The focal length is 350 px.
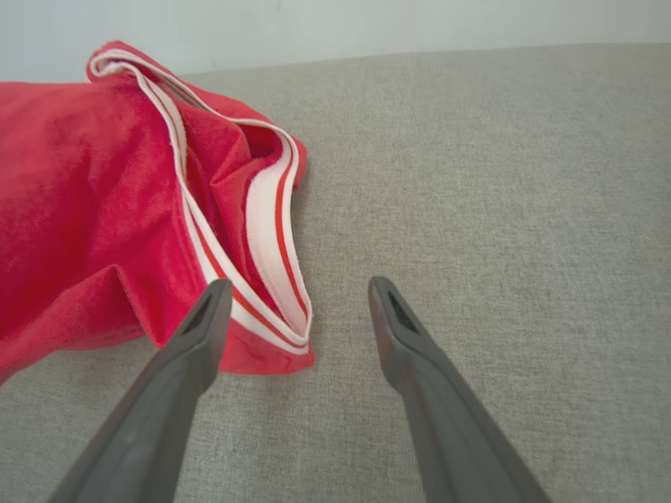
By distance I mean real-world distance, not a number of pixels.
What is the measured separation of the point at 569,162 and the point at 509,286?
106 mm

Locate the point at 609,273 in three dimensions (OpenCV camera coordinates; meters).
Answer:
(0.138, 0.011, 0.177)

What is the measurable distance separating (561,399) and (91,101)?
0.775ft

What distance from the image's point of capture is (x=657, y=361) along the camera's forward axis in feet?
0.50

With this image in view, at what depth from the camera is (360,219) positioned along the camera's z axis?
0.686 feet

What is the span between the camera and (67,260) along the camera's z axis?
5.19 inches

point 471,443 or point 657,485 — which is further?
point 657,485

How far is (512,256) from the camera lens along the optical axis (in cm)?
18.7

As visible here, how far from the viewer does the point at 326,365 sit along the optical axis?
0.534 ft

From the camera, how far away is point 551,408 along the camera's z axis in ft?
0.47

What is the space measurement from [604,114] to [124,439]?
330 millimetres

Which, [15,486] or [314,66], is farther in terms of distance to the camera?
[314,66]

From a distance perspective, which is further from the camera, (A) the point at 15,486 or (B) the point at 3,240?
(A) the point at 15,486

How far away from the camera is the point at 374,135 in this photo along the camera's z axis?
25.7 centimetres

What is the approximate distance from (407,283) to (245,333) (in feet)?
0.30

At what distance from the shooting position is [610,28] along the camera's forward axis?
1.529ft

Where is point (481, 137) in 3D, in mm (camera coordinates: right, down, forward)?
(99, -78, 246)

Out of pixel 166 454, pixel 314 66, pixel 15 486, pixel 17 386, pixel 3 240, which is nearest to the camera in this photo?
pixel 166 454

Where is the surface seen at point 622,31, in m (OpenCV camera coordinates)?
(0.373, -0.287, 0.466)

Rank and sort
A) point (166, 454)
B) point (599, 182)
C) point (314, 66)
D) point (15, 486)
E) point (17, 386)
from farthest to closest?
point (314, 66), point (599, 182), point (17, 386), point (15, 486), point (166, 454)

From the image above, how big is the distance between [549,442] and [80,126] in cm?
23.1

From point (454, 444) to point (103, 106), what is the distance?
17.3cm

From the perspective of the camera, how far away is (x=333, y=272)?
0.19 m
